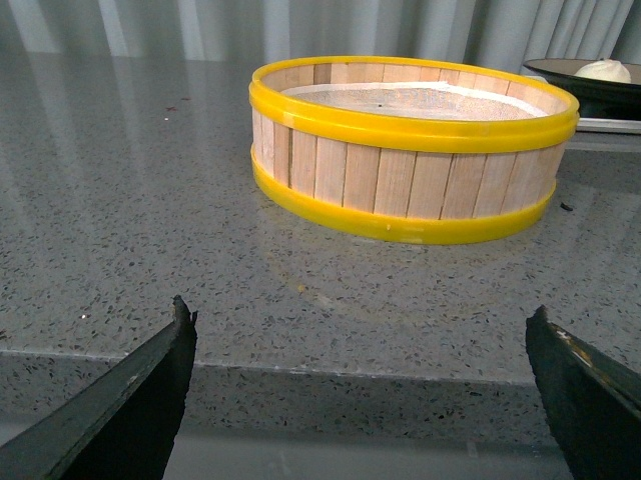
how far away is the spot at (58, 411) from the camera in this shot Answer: Estimated at 66 mm.
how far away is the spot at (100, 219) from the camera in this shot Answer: Estimated at 228 mm.
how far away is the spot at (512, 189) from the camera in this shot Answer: Estimated at 211 mm.
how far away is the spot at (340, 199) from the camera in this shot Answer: Estimated at 217 mm.
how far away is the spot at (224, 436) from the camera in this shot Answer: Estimated at 162 mm.
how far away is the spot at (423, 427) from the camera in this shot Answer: Estimated at 155 mm.
